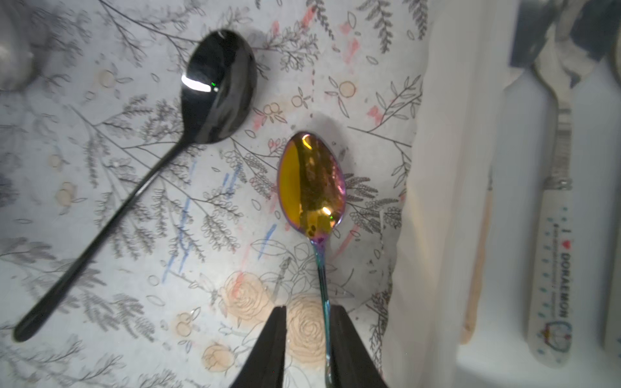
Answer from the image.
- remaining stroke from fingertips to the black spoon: 4.7cm
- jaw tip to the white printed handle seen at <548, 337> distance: 11.9cm
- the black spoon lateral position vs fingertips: Left 4.1cm
